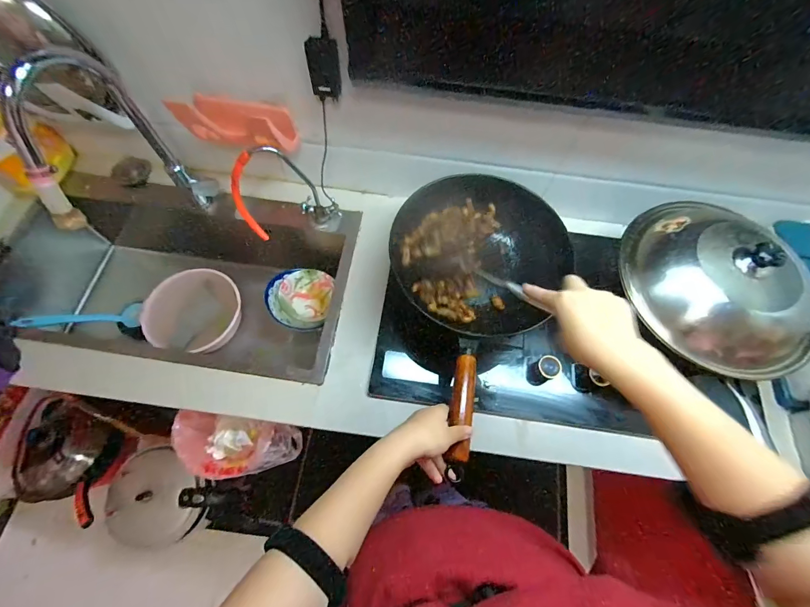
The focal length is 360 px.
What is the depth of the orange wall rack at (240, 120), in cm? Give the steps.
Edge pixels: (171, 113), (298, 132)
Real span ≈ 25.3 cm
Span in the image = √((298 - 171)² + (132 - 113)²) = 128 px
Distance from the camera = focal length · real span / span in the image = 360 · 25.3 / 128 = 71.2 cm
